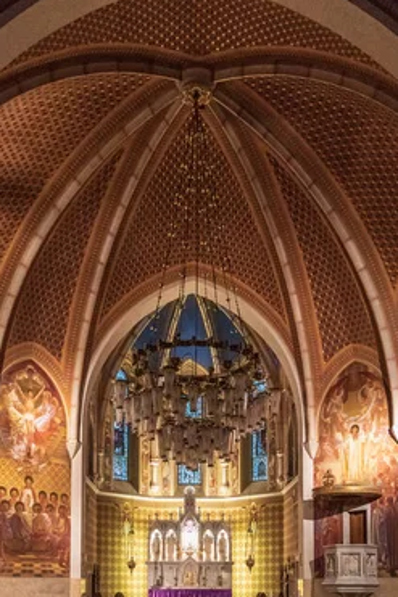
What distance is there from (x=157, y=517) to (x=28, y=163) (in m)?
15.8

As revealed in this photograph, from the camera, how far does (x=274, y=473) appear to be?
110 feet

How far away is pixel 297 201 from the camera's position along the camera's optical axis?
24791mm

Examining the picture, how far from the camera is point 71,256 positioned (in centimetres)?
2527

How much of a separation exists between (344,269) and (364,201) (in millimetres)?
2454

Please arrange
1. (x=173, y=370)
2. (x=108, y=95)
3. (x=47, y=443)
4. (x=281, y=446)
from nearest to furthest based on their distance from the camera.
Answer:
(x=173, y=370)
(x=108, y=95)
(x=47, y=443)
(x=281, y=446)

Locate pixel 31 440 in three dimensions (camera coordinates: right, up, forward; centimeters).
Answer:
(-368, -311, 2540)

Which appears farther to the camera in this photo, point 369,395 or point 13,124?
point 369,395

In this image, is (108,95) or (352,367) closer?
(108,95)

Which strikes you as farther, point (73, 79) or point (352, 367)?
point (352, 367)

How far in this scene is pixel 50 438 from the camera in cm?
2567

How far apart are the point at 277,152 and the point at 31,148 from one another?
480 cm

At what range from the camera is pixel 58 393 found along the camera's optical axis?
2593 centimetres

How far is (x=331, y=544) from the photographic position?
2530cm

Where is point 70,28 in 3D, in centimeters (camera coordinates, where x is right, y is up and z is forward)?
(-200, 420, 1828)

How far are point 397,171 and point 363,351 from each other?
197 inches

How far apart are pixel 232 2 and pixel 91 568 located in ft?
48.5

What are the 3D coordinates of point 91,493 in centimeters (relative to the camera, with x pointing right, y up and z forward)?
(-268, -484, 2865)

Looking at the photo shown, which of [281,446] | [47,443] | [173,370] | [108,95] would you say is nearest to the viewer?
[173,370]

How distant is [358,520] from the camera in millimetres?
25112

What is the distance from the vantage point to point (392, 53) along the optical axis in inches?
615

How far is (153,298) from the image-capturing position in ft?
89.4

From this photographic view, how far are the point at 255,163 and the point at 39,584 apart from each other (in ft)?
33.0
